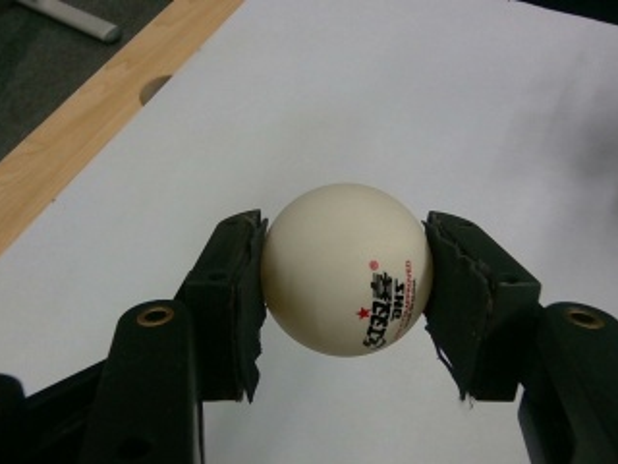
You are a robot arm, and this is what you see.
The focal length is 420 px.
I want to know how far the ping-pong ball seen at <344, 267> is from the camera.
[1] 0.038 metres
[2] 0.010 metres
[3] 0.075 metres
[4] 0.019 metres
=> 3
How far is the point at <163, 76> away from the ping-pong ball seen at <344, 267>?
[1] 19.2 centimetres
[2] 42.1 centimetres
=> 2
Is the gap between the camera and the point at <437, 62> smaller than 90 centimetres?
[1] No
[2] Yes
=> 2
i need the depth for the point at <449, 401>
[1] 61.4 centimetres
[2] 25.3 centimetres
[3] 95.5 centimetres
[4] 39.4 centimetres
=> 2
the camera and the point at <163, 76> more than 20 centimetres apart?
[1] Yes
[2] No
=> 1
